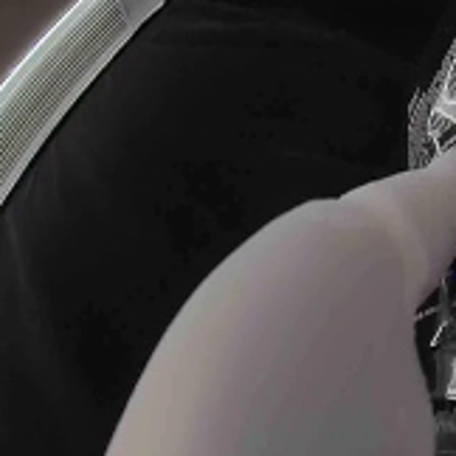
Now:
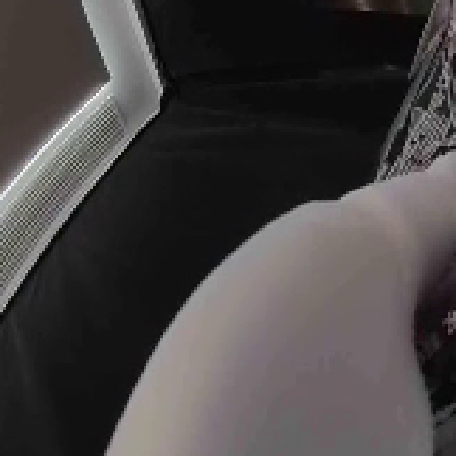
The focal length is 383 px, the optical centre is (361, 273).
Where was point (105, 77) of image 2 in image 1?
out of view
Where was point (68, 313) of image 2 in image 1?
[66, 211]
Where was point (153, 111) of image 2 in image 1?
[158, 2]
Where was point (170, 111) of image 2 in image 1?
[176, 2]
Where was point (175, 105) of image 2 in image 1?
out of view
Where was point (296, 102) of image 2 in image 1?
[310, 3]
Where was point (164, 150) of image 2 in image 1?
[169, 44]
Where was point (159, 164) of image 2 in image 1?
[162, 59]
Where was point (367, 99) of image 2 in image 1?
[384, 7]
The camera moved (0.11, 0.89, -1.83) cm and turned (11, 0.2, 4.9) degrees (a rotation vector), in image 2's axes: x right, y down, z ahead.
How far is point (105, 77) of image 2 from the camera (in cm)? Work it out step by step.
Match in image 1: out of view, so can't triangulate
Depth by eye ≈ 111.9 cm
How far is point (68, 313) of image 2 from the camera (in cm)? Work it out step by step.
Match in image 1: (66, 211)
Lens distortion: too large to triangulate
Depth by eye ≈ 87.4 cm
